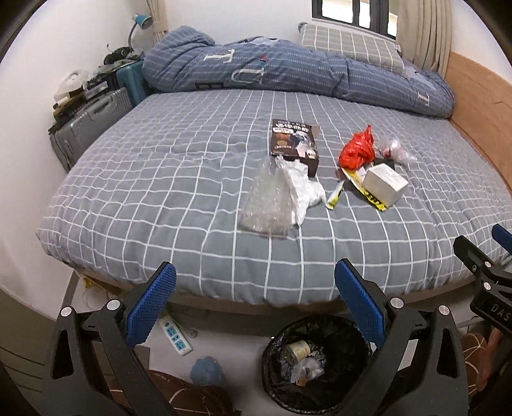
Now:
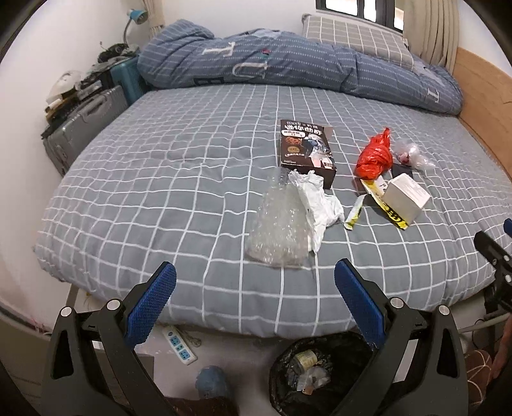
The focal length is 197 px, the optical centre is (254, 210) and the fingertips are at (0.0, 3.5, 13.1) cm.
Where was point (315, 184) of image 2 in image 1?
[300, 171]
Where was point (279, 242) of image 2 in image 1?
[266, 211]
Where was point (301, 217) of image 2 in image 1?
[286, 194]
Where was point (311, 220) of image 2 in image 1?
[295, 196]
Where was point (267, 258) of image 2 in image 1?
[256, 226]
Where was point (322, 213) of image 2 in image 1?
[305, 193]
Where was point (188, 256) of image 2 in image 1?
[189, 229]
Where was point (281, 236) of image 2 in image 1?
[268, 207]
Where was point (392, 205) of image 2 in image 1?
[372, 190]
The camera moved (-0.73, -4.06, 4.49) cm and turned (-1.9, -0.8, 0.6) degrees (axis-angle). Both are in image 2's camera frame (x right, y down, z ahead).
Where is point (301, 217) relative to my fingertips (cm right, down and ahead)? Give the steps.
In image 1: (286, 194)
Lens distortion: small
With the camera's turn undone = (286, 194) rotated by (1.9, 0.8, -0.6) degrees = (289, 187)
Parallax in y = 187 - 217 = -30 px
Pixels from centre = 187 - 210 = -23 px
Depth = (focal length × move down - pixels from centre × move ahead) / parallax = (197 × (-4.06) - (-23) × 4.49) / (-30) = (-799.82 - (-103.27)) / (-30) = -696.55 / (-30) = 23.2 cm
Right of the camera = (x - centre x) × depth / focal length = (301 - 254) × 23.2 / 197 = 5.5 cm
Down from the camera = (y - centre y) × depth / focal length = (217 - 210) × 23.2 / 197 = 0.8 cm
Offset = (right, down, depth) - fingertips = (5.5, 0.8, 23.2) - (0.0, 3.5, 13.1) = (5.5, -2.7, 10.1) cm
Would closing now pinch that exact spot? no
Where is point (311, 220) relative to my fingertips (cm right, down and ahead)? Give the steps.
In image 1: (295, 196)
Lens distortion: small
With the camera's turn undone = (295, 196) rotated by (1.9, 0.8, -0.6) degrees = (298, 189)
Parallax in y = 189 - 220 = -31 px
Pixels from centre = 189 - 210 = -21 px
Depth = (focal length × move down - pixels from centre × move ahead) / parallax = (197 × (-4.06) - (-21) × 4.49) / (-31) = (-799.82 - (-94.29)) / (-31) = -705.53 / (-31) = 22.8 cm
Right of the camera ≈ 6.9 cm
Down from the camera ≈ 1.2 cm
Offset = (right, down, depth) - fingertips = (6.9, 1.2, 22.8) - (0.0, 3.5, 13.1) = (6.9, -2.3, 9.7) cm
Would closing now pinch that exact spot? no
